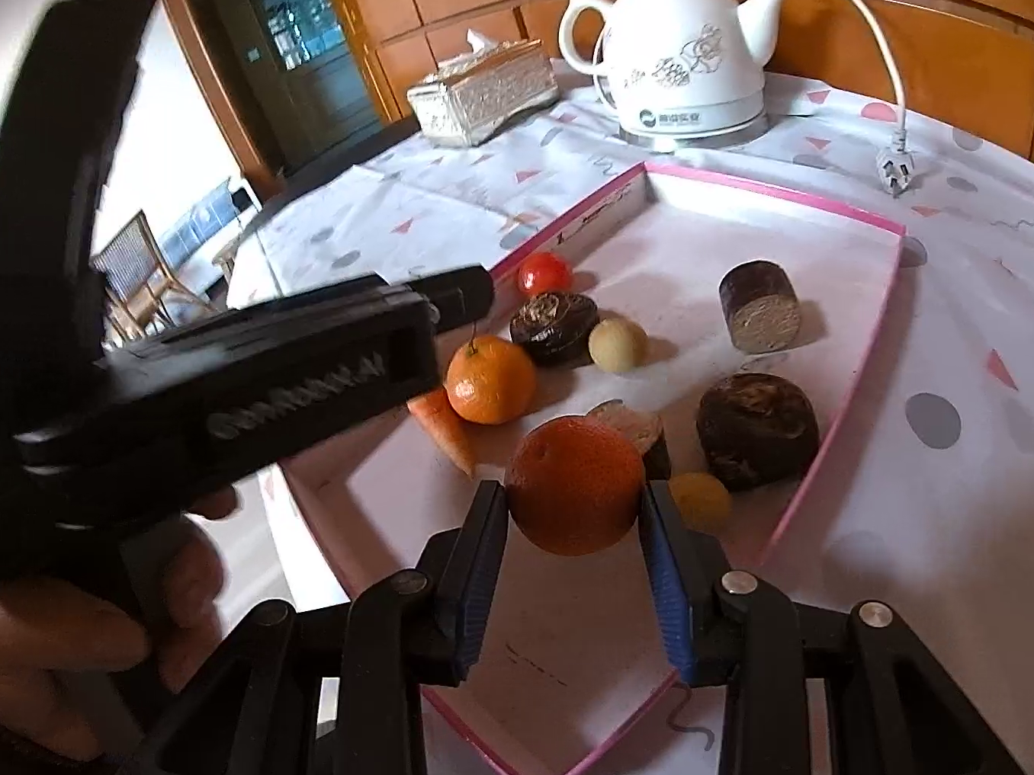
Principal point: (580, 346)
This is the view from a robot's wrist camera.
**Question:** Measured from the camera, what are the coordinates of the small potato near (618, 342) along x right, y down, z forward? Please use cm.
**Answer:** (2.1, -1.1, 20.4)

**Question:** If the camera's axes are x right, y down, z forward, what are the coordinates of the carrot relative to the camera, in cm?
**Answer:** (-6.3, 2.0, 20.4)

